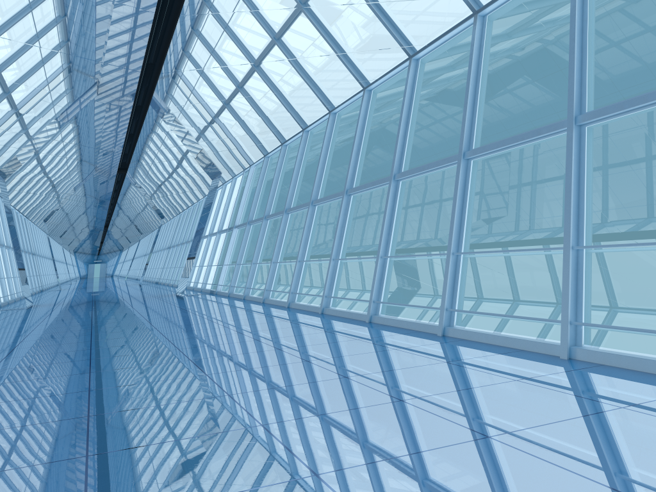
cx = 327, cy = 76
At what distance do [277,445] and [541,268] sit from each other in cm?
4525

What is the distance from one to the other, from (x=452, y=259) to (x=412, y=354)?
5.65ft

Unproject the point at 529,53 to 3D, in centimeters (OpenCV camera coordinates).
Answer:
(1876, -219, 5049)

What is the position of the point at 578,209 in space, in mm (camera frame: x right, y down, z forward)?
(2514, 1332, 5438)

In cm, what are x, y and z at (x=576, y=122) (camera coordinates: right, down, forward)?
(265, 49, 577)

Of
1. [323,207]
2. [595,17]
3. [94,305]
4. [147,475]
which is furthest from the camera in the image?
[595,17]

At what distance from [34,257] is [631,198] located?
47429 millimetres

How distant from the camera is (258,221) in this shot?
17.1m

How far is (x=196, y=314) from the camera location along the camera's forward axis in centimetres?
1149

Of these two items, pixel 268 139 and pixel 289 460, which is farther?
pixel 268 139

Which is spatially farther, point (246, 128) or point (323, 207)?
point (323, 207)

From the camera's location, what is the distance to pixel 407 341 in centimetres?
634

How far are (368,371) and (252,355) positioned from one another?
5.75ft

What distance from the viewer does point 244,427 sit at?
3393 millimetres

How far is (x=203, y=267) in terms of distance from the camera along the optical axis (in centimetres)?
1938

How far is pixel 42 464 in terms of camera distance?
9.69 ft

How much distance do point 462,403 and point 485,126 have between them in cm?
4352

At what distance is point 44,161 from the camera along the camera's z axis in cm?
1490

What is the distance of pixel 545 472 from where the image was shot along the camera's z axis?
2.46 m

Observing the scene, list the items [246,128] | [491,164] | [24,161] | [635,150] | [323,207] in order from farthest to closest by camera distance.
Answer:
1. [635,150]
2. [491,164]
3. [323,207]
4. [24,161]
5. [246,128]

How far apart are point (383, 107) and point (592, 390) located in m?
37.0

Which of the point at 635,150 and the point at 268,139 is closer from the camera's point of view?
the point at 268,139

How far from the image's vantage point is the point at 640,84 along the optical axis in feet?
169
